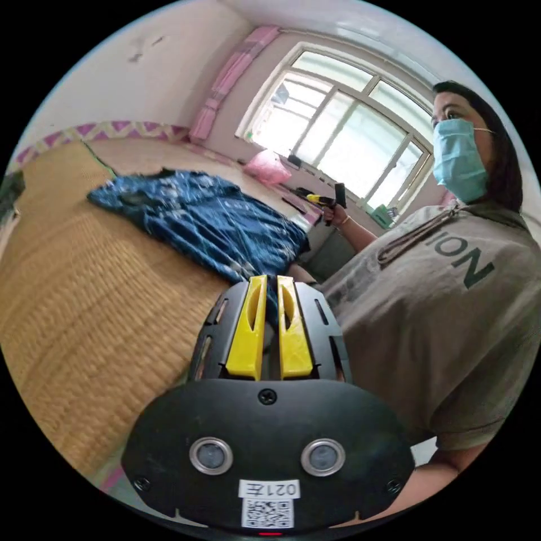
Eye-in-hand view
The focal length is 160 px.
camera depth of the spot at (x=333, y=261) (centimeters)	198.9
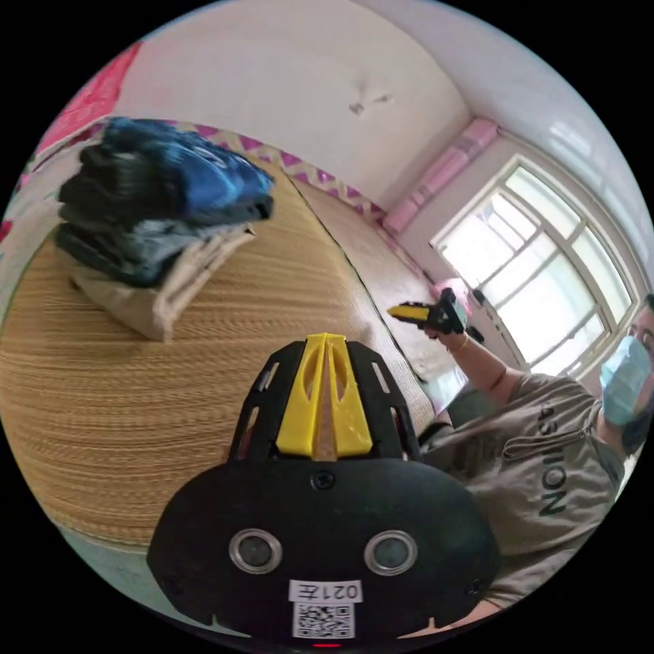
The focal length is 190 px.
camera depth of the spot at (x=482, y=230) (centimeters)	177.2
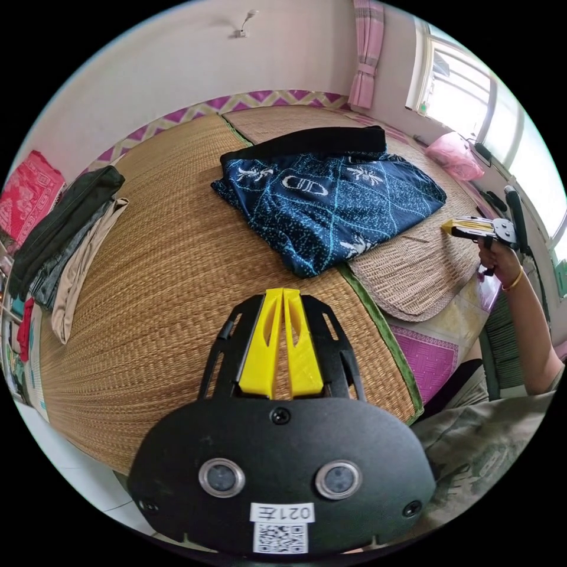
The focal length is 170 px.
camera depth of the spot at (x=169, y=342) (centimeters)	18.6
